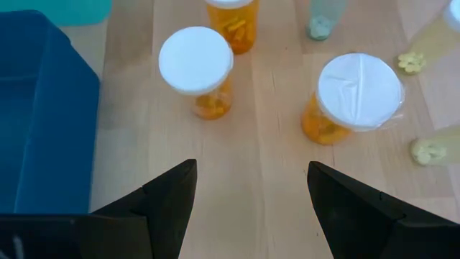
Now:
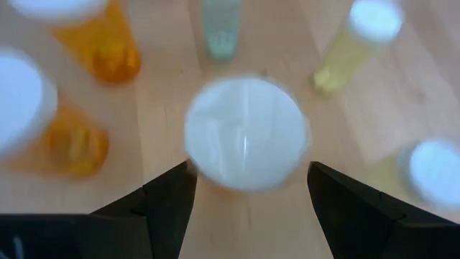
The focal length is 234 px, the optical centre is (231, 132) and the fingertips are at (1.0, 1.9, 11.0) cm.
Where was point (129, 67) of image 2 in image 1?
[248, 41]
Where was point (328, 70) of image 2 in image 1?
[415, 53]
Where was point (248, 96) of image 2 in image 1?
[361, 67]
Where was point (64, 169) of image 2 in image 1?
[206, 110]
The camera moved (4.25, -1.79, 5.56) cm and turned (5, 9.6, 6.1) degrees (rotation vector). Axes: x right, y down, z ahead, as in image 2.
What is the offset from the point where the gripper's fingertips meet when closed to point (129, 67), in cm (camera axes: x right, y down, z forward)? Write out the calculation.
In image 1: (248, 41)
Lens distortion: small
Corrected for the turn = (248, 41) rotated by (-5, -9.6, -6.1) degrees = (200, 64)
Parallax in x = 200 - 129 = 71 px
Pixels from centre = 200 - 231 = -31 px
Depth = (focal length · move right - pixels from centre · move ahead) / parallax = (234 · 4.25 - (-31) · 5.56) / 71 = (994.5 - (-172.36)) / 71 = 1166.86 / 71 = 16.4 cm
Right of the camera = (x - centre x) · depth / focal length = (129 - 231) · 16.4 / 234 = -7.1 cm
Down from the camera = (y - centre y) · depth / focal length = (67 - 132) · 16.4 / 234 = -4.6 cm
From the fingertips = (right, down, depth) - fingertips = (-7.1, -4.6, 16.4) - (1.0, 1.9, 11.0) = (-8.1, -6.5, 5.4) cm
If I closed now, would that point be between the fingertips? no
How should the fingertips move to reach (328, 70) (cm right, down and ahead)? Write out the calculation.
In image 1: (415, 53)
Lens distortion: small, but there's too little parallax to triangulate reliably
Estimated depth ≈ 15.7 cm
Right of the camera = (x - centre x) · depth / focal length = (328 - 231) · 15.7 / 234 = 6.5 cm
Down from the camera = (y - centre y) · depth / focal length = (70 - 132) · 15.7 / 234 = -4.2 cm
From the fingertips = (right, down, depth) - fingertips = (6.5, -4.2, 15.7) - (1.0, 1.9, 11.0) = (5.5, -6.1, 4.7) cm
If I closed now, would that point be between the fingertips? no
